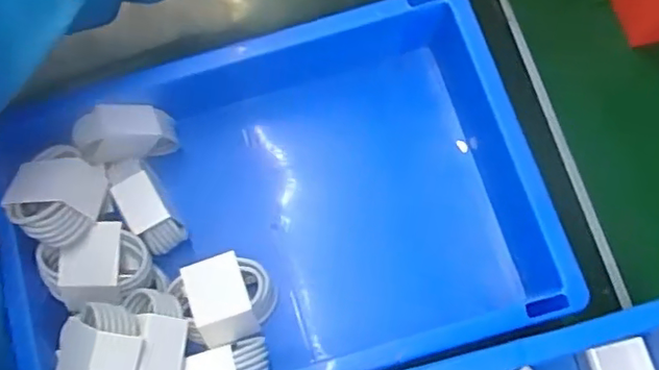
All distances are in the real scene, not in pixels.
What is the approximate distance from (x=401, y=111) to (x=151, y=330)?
21.6 cm

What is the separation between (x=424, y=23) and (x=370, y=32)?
0.036m

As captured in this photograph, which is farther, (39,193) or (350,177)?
(350,177)

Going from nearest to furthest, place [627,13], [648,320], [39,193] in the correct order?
[648,320] → [39,193] → [627,13]

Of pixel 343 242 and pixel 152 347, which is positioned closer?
pixel 152 347

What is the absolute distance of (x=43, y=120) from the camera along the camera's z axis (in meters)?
0.356

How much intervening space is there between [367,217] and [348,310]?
0.064m

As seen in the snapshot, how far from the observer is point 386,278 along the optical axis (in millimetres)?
391

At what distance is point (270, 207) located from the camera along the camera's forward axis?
0.406 metres

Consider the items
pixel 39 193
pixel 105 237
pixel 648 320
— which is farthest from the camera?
pixel 105 237

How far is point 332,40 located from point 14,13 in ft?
0.663

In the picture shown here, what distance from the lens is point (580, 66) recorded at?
0.487 m

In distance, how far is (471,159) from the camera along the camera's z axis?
1.347 ft

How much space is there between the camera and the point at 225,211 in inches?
15.92

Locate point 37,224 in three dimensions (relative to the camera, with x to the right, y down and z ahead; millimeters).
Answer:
(-164, 22, 332)

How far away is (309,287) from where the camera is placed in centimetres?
38.8

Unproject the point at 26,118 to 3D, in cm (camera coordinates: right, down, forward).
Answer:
(-17.9, -3.9, 35.3)

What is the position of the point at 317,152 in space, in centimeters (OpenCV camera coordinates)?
(-0.9, -2.2, 41.7)

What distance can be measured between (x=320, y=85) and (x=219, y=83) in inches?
2.75

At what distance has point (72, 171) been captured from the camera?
14.34 inches

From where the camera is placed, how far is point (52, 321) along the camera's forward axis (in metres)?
0.350

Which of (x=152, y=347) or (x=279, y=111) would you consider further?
(x=279, y=111)

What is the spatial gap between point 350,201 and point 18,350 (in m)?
0.220
